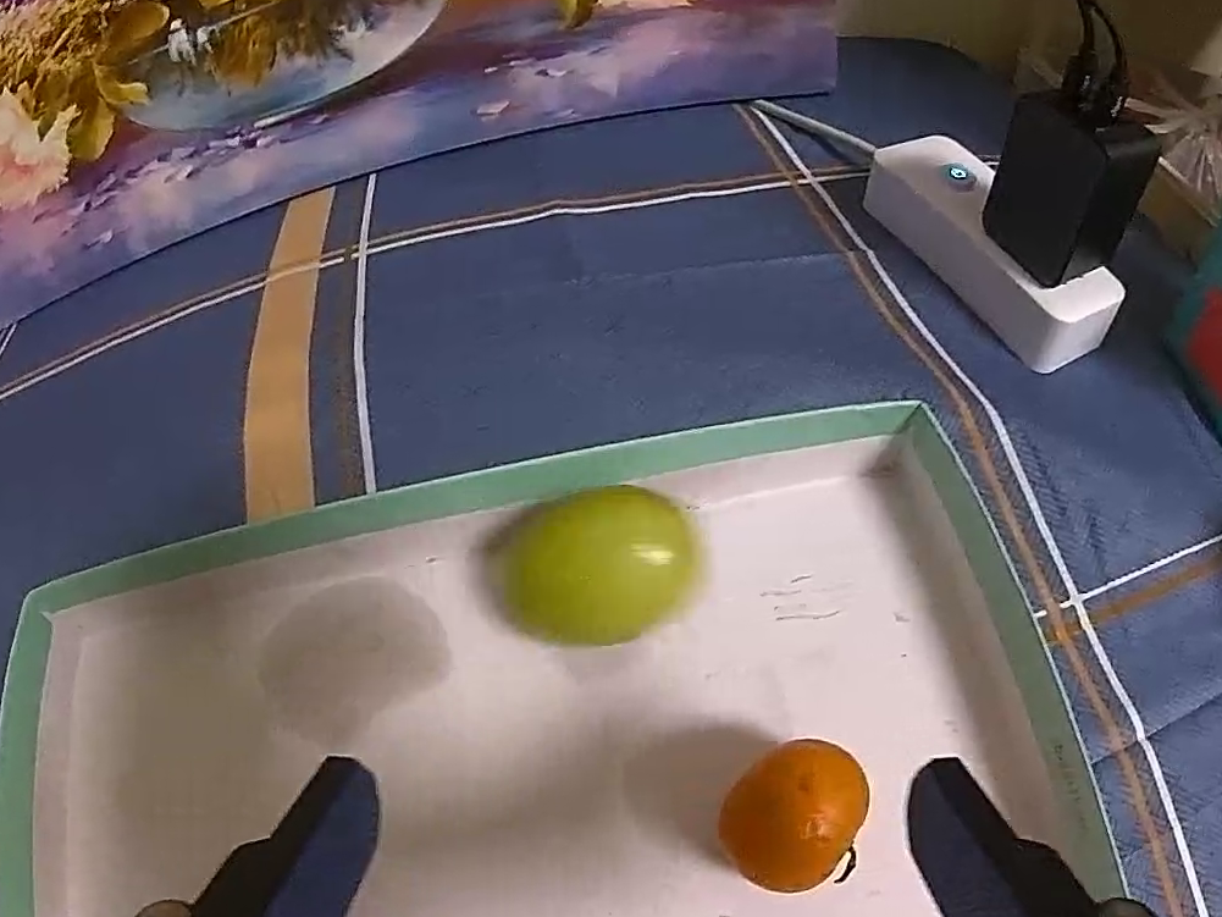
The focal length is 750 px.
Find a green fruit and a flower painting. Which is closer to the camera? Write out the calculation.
Green fruit: at (600, 563), depth ≈ 18.0 cm
Flower painting: at (215, 7), depth ≈ 23.3 cm
Depths: 18.0 < 23.3
Closer to the camera: green fruit
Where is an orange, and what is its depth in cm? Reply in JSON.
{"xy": [795, 816], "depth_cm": 14.5}
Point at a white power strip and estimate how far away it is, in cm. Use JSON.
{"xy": [996, 252], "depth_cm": 23.9}
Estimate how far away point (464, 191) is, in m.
0.306
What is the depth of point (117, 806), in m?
0.180
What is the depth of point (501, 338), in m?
0.254
